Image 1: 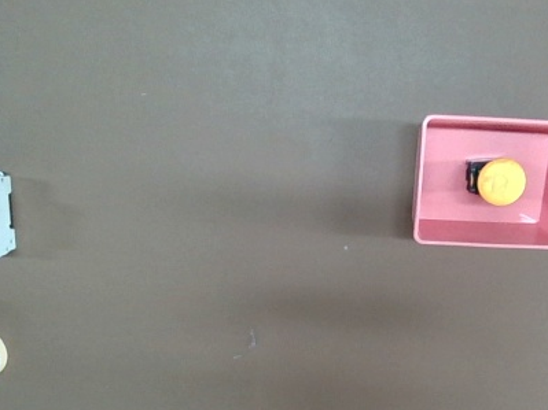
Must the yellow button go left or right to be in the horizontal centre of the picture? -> Left.
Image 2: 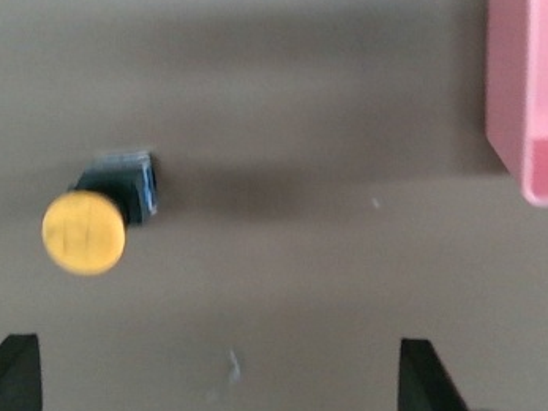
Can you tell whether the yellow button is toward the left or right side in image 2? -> Left.
